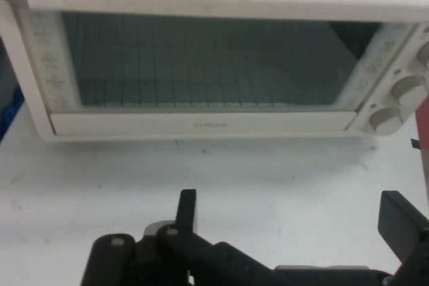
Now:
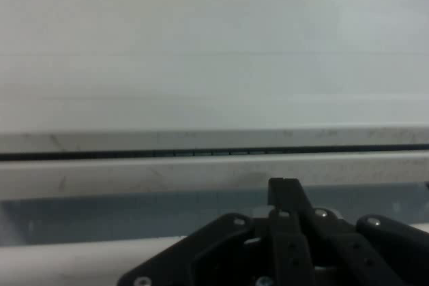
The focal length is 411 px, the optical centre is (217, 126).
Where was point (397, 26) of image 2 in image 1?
out of view
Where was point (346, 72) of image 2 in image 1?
out of view
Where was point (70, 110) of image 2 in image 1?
out of view
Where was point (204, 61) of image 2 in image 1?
out of view
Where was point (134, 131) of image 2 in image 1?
out of view
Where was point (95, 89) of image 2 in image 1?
out of view
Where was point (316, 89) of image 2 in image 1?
out of view
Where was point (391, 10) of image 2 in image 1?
out of view
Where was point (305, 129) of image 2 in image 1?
out of view
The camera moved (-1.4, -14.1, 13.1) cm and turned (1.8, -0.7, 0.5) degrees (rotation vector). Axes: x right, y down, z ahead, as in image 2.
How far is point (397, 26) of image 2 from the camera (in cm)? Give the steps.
In image 1: out of view, so can't triangulate
Depth ≈ 26.2 cm
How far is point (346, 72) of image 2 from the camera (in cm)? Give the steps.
In image 1: out of view, so can't triangulate
Depth ≈ 23.2 cm
